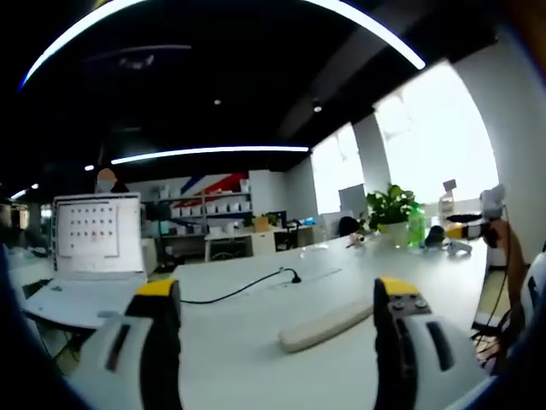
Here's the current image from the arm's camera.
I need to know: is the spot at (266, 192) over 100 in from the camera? yes
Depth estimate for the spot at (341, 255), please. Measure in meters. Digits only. 0.899
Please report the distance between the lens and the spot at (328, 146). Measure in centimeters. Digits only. 398.9
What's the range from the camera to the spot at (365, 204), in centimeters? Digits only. 272.1
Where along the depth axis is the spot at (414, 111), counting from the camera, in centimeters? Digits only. 179.5
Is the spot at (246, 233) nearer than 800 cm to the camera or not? yes
